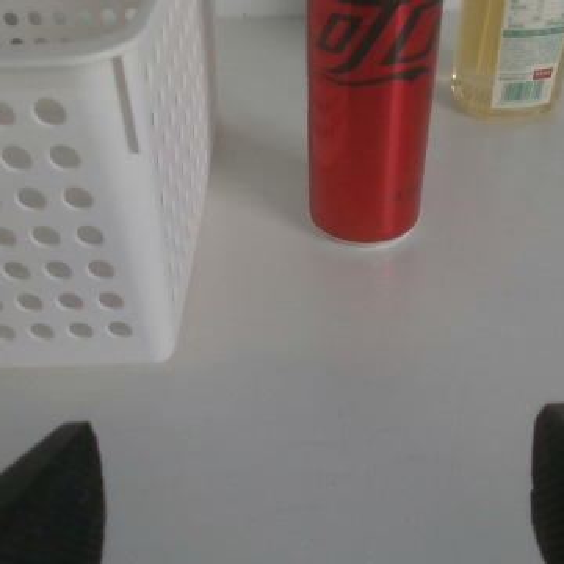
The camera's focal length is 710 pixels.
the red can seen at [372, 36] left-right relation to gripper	right
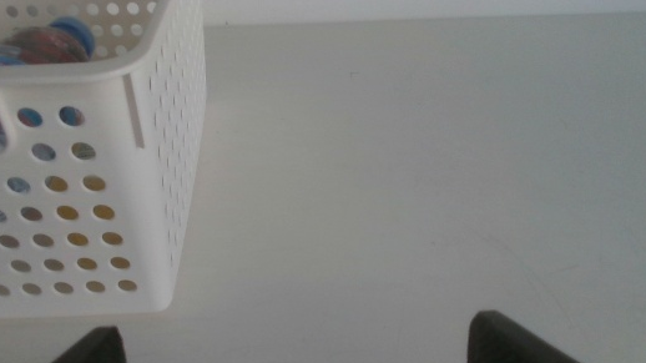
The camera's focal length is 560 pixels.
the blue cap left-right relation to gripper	left
